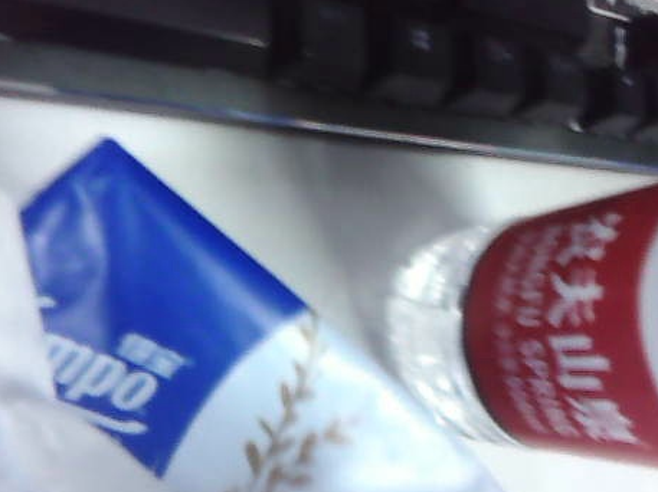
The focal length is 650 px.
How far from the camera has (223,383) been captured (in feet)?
0.344

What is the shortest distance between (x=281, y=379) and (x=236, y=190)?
0.077 m

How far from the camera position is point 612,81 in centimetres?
19.6

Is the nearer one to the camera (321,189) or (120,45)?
(120,45)

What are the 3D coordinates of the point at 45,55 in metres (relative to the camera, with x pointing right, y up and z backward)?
(-0.058, 0.039, -0.139)

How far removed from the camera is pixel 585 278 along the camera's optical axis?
132mm

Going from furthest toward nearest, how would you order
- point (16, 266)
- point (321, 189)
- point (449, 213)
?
point (449, 213) > point (321, 189) > point (16, 266)

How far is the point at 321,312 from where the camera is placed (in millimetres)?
183

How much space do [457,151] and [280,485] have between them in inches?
5.32

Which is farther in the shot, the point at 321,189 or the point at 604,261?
the point at 321,189

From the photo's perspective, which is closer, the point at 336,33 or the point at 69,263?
the point at 69,263

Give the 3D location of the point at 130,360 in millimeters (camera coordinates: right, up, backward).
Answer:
(-30, -17, -100)

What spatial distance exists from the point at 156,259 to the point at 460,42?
0.346 feet

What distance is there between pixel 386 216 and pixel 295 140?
3.6 cm

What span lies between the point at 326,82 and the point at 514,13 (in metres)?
0.056

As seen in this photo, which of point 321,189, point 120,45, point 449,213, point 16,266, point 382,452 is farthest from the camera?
point 449,213

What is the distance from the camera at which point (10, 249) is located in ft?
0.314

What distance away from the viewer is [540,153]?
0.651 ft

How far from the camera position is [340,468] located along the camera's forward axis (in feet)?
0.371

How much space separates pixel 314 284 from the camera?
183 millimetres

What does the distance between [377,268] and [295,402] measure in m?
0.088

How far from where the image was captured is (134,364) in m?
0.101

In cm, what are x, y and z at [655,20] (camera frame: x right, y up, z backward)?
(10.3, 7.1, -20.6)
